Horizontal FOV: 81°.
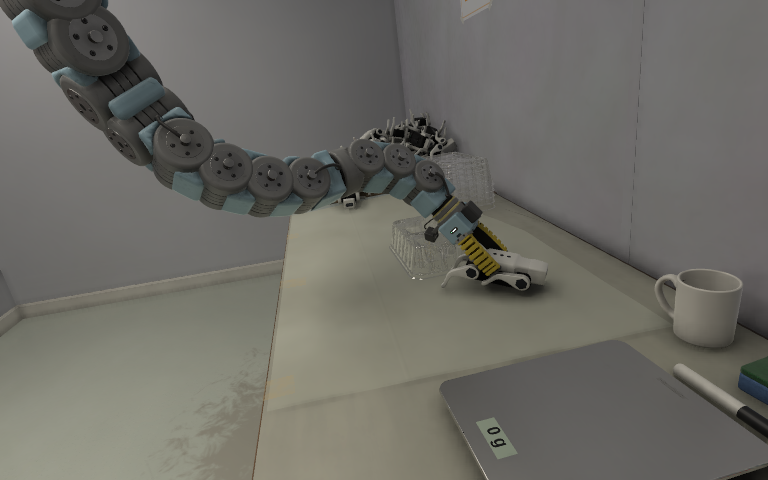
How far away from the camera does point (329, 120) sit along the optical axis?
2.926 metres

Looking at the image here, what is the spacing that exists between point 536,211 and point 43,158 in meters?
2.913

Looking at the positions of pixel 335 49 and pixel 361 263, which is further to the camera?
pixel 335 49

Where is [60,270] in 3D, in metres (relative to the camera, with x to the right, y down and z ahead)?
(-2.130, 0.201, 2.947)

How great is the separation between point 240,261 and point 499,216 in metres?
2.225

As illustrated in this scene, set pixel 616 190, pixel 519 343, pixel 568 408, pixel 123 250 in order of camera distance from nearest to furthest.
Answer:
pixel 568 408, pixel 519 343, pixel 616 190, pixel 123 250

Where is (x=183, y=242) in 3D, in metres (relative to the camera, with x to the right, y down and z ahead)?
(-1.352, 0.017, 3.019)

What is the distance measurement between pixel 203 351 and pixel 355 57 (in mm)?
1956

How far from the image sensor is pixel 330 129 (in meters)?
2.944

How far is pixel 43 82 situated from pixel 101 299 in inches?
54.72

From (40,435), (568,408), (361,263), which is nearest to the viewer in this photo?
(568,408)

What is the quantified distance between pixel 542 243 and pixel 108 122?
944mm

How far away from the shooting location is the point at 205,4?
2614 mm

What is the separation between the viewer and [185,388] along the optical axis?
6.613 feet

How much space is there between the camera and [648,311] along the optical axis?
30.41 inches

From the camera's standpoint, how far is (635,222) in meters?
0.924

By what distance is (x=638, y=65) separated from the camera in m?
0.839

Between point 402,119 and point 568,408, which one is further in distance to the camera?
point 402,119

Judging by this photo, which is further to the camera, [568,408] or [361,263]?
[361,263]

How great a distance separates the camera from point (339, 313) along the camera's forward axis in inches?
35.76

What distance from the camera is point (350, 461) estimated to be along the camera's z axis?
546 mm

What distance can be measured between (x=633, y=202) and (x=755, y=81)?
12.85 inches

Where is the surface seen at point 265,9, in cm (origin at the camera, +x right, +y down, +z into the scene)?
(-70.7, -137.5, 267.1)
